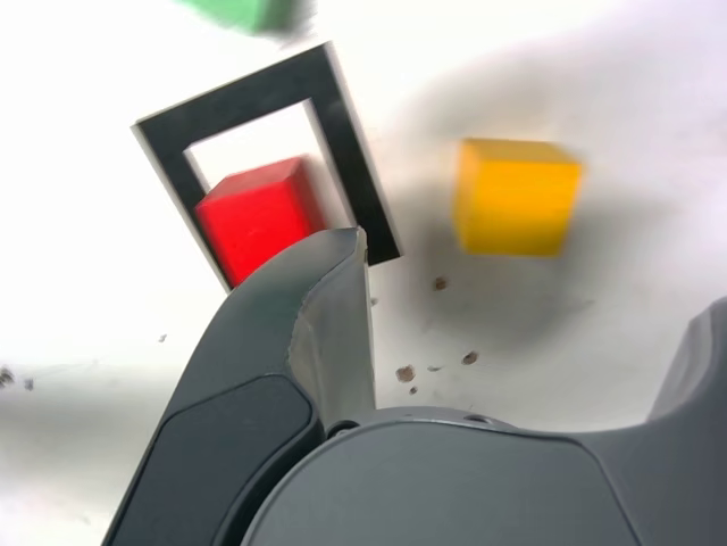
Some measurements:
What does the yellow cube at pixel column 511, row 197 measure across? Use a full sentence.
To fit around the yellow cube at pixel column 511, row 197, the fingers should spread 1.9 inches.

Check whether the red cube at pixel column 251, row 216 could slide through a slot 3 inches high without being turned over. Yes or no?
Yes

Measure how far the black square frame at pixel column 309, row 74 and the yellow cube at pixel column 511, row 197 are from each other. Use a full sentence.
The segment joining the black square frame at pixel column 309, row 74 and the yellow cube at pixel column 511, row 197 has a length of 4.0 inches.

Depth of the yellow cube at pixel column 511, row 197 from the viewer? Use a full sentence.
In camera coordinates, the yellow cube at pixel column 511, row 197 has a depth of 6.9 inches.

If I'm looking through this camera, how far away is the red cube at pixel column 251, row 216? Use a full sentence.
Relative to the camera, the red cube at pixel column 251, row 216 sits at a depth of 7.1 inches.

